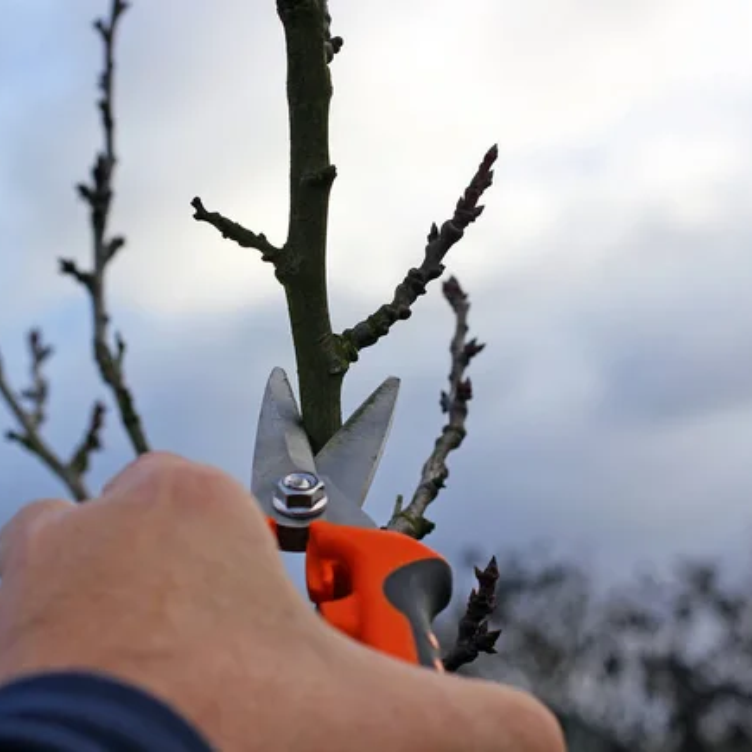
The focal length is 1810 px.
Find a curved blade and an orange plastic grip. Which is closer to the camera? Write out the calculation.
Curved blade: at (279, 439), depth ≈ 70.9 cm
Orange plastic grip: at (379, 588), depth ≈ 55.6 cm
Comparison: 55.6 < 70.9
Closer to the camera: orange plastic grip
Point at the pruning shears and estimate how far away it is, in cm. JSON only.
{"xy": [341, 528], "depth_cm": 59.8}
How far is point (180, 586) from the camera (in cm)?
44.7
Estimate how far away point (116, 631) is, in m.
0.44
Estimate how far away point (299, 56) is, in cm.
74.2
